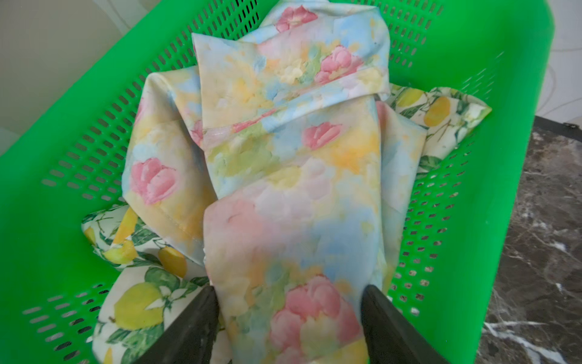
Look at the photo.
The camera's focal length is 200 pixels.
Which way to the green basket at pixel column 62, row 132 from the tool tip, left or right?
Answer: Left, that's it.
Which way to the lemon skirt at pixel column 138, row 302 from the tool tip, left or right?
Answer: Left, that's it.
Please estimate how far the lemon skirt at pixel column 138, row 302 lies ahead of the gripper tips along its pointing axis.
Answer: That'd be 1.1cm.
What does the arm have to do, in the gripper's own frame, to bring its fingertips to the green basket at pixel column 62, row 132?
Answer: It's 14.9cm to the left, 5.4cm up and 7.6cm forward.
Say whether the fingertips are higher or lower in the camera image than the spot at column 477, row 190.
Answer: The fingertips are lower in the camera image.
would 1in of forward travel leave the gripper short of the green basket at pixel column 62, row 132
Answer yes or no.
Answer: yes
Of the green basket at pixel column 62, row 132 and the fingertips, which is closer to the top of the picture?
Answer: The green basket at pixel column 62, row 132 is closer to the top edge than the fingertips.
